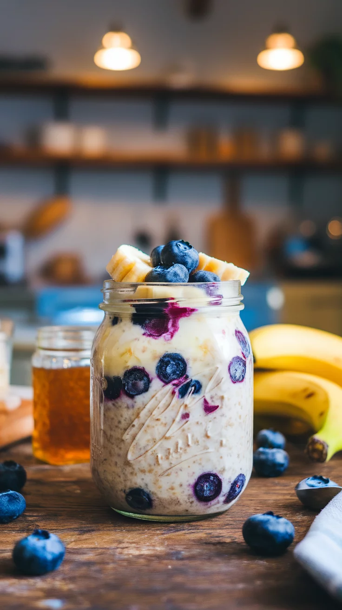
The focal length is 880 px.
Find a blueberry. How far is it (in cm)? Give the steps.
Location: (268, 533)
Opposite edges: (242, 529), (294, 537)
Apparent span = sqrt((294 - 242)^2 + (537 - 529)^2) = 53 px
Real span ≈ 2.3 cm
Distance from the camera = focal length * real span / apparent span = 880 * 2.3 / 53 = 38.2 cm
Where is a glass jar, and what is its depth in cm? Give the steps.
Location: (171, 400)
Opposite edges: (171, 284), (171, 520)
Apparent span = 520 - 284 = 236 px
Real span ≈ 11.2 cm
Distance from the camera = focal length * real span / apparent span = 880 * 11.2 / 236 = 41.8 cm
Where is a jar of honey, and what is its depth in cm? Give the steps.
Location: (62, 393)
Opposite edges: (60, 464), (64, 326)
Apparent span = sqrt((64 - 60)^2 + (464 - 326)^2) = 138 px
Real span ≈ 8.0 cm
Distance from the camera = focal length * real span / apparent span = 880 * 8.0 / 138 = 51.0 cm
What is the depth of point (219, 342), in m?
0.418
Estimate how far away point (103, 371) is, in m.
0.423
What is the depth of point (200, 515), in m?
0.419
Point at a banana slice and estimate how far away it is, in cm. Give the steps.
Location: (222, 268)
Opposite edges: (199, 260), (246, 277)
Apparent span = sqrt((246 - 199)^2 + (277 - 260)^2) = 50 px
Real span ≈ 2.6 cm
Distance from the camera = focal length * real span / apparent span = 880 * 2.6 / 50 = 45.8 cm
